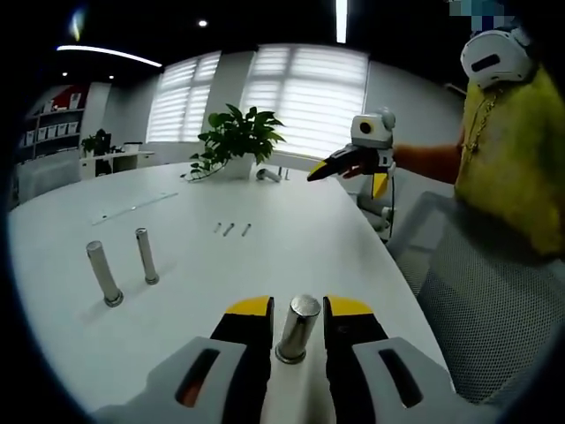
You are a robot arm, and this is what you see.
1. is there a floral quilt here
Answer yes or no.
No.
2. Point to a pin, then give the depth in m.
298,329, 0.10 metres
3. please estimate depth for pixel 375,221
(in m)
1.65
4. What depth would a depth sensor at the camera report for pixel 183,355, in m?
0.04
